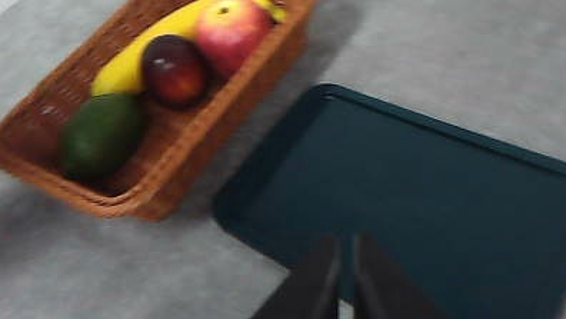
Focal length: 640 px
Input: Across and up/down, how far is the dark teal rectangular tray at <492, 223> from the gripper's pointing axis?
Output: right 4.2 inches, then down 6.9 inches
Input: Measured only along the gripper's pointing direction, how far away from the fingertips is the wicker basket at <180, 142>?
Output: 13.8 inches
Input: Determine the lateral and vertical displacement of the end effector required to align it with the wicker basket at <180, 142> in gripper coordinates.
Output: left 5.0 inches, then down 5.5 inches
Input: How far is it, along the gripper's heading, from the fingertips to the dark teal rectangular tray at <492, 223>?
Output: 11.4 inches
